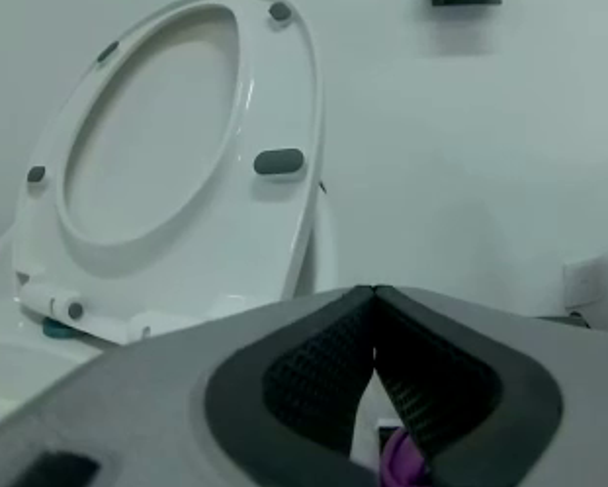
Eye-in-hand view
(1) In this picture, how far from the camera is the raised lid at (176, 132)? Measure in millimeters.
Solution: Somewhere near 302mm.
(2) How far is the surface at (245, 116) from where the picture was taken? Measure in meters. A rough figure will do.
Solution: It's roughly 0.23m from the lens.
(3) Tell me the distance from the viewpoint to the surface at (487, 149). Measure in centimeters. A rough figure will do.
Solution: 49cm.
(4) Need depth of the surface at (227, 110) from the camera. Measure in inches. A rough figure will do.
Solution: Roughly 11in from the viewpoint.
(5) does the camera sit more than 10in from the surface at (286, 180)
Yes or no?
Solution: no
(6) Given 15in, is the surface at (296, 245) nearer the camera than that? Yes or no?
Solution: yes
